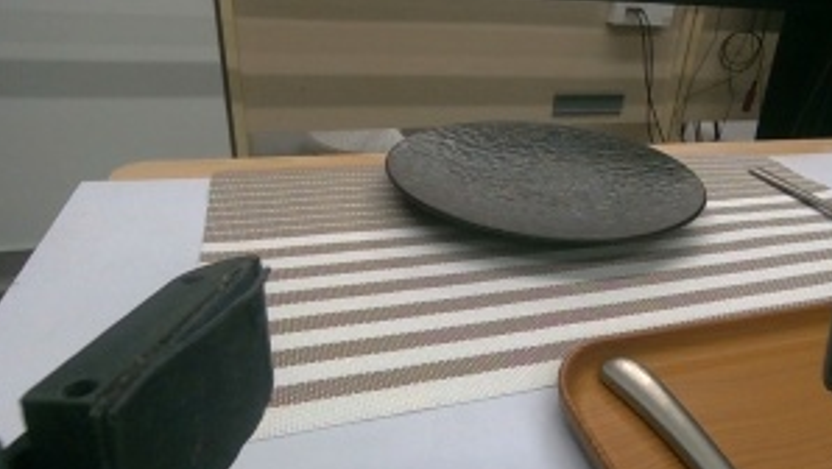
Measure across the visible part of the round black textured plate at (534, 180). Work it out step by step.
True size ≈ 20.1 cm
Edges: (386, 164), (705, 199)
Size in the image = √((705 − 386)² + (199 − 164)²) = 321 px
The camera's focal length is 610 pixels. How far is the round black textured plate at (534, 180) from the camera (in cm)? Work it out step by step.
Depth = focal length × true size ÷ size in the image = 610 × 20.1 ÷ 321 = 38.2 cm
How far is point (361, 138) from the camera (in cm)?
155.2
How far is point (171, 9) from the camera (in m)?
1.198
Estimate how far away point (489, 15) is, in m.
1.440
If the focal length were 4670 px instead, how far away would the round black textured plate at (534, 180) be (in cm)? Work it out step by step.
Depth = focal length × true size ÷ size in the image = 4670 × 20.1 ÷ 321 = 292.4 cm
